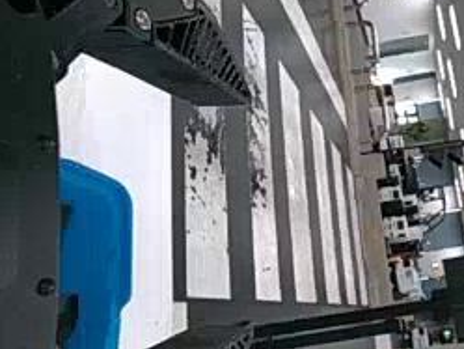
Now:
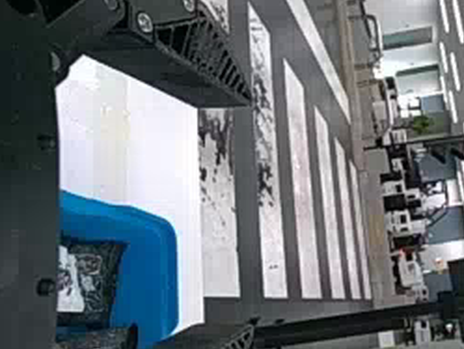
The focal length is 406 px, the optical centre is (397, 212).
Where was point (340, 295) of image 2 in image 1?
[335, 300]
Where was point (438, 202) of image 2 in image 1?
[436, 208]
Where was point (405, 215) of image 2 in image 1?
[402, 221]
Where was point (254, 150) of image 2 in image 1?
[247, 150]
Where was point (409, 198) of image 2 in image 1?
[406, 204]
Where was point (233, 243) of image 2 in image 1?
[224, 243]
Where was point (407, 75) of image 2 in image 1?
[404, 82]
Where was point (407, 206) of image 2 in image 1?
[404, 212]
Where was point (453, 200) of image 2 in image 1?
[451, 207]
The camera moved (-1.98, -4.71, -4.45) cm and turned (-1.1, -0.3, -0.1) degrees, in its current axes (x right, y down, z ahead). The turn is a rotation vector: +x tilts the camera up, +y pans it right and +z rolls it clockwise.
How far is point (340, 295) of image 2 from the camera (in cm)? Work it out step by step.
Same point in image 1: (335, 300)
Lens distortion: small
Without the rotation = (335, 300) rotated by (1.1, 0.3, 0.1) degrees = (337, 292)
Disparity in x = 337 − 340 = -3 px, too small to triangulate
Depth by eye ≈ 458.0 cm
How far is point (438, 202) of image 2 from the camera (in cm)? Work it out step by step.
Same point in image 1: (436, 208)
Lens distortion: small
Without the rotation = (436, 208) rotated by (1.1, 0.3, 0.1) degrees = (438, 200)
Disparity in y = 200 − 202 = -2 px, too small to triangulate
Depth by eye ≈ 1015.0 cm
